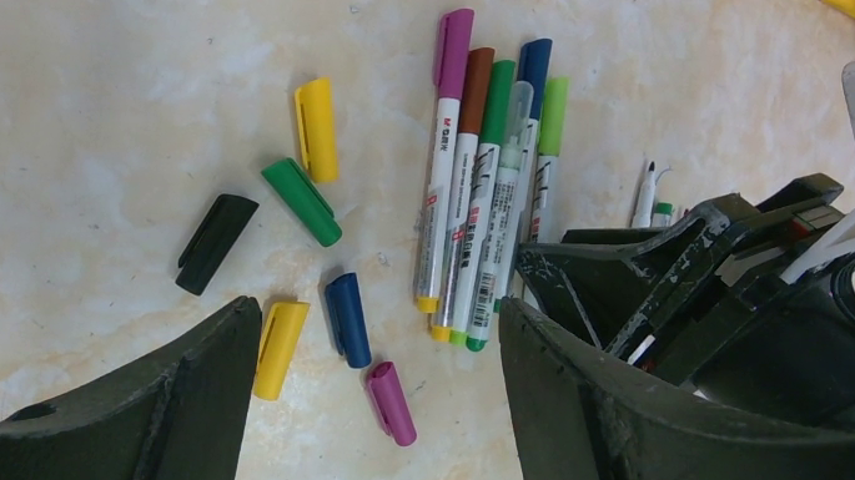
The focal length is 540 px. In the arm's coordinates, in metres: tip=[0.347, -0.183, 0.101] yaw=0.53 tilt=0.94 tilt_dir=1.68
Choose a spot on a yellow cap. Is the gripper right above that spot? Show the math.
Yellow cap: at (286, 317)
Going straight down, the gripper lands at: (278, 280)
Error right in the image ≈ 0.001 m
Error up in the image ≈ -0.014 m
Image right, in the arm's axes = (cos(yaw), sin(yaw)) = (cos(0.53), sin(0.53)) = (0.863, 0.506)
Image up, in the arm's axes = (-sin(yaw), cos(yaw)) = (-0.506, 0.863)
Move = error right × image right + error up × image up = 0.001 × (0.863, 0.506) + (-0.014) × (-0.506, 0.863) = (0.008, -0.012) m
New position = tip + move = (0.347, -0.183) + (0.008, -0.012) = (0.355, -0.195) m
Length of the move = √(0.008² + (-0.012)²) = 0.014 m
Lined up (within 0.02 m)? 0.014 < 0.02, so yes
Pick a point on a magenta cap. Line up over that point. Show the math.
Magenta cap: at (456, 24)
Going straight down, the gripper lands at: (278, 280)
Error right in the image ≈ 0.080 m
Error up in the image ≈ 0.115 m
Image right, in the arm's axes = (cos(yaw), sin(yaw)) = (cos(0.53), sin(0.53)) = (0.863, 0.506)
Image up, in the arm's axes = (-sin(yaw), cos(yaw)) = (-0.506, 0.863)
Move = error right × image right + error up × image up = 0.080 × (0.863, 0.506) + 0.115 × (-0.506, 0.863) = (0.011, 0.140) m
New position = tip + move = (0.347, -0.183) + (0.011, 0.140) = (0.358, -0.043) m
Length of the move = √(0.011² + 0.140²) = 0.140 m
Lined up before moving (within 0.02 m)? 0.140 ≥ 0.02, so no
